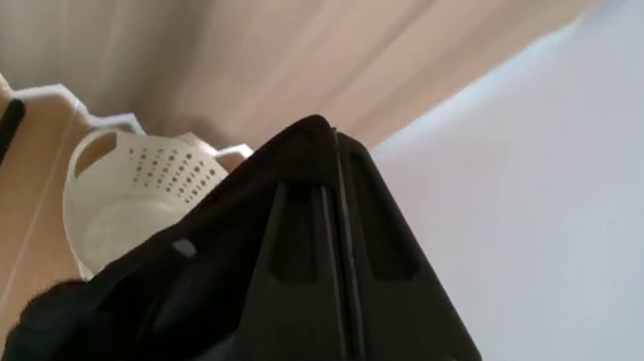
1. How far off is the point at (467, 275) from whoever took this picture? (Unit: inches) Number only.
35.9
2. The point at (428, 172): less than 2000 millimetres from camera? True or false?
true
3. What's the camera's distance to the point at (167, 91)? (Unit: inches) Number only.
44.0
